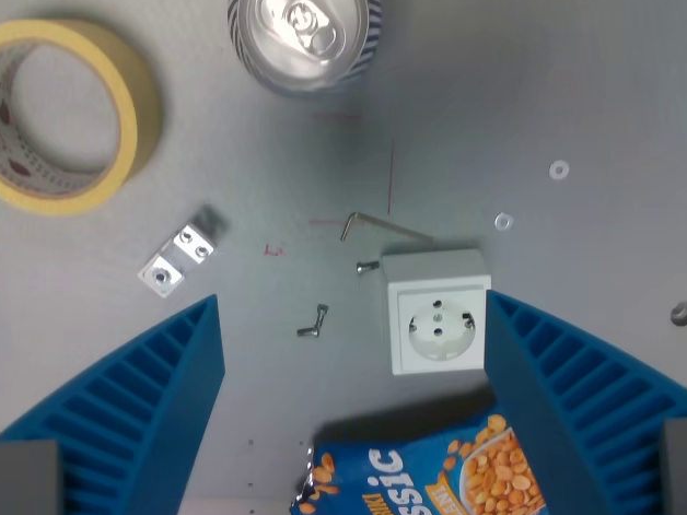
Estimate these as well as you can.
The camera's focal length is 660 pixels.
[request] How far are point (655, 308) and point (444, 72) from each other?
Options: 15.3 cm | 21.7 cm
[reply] 21.7 cm
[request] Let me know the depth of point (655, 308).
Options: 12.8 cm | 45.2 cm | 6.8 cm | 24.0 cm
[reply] 45.2 cm
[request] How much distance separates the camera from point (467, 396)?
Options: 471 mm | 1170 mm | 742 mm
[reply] 471 mm
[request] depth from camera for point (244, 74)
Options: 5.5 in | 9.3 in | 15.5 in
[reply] 15.5 in
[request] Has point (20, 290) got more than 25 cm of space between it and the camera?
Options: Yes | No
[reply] Yes
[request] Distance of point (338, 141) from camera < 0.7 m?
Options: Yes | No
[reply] Yes
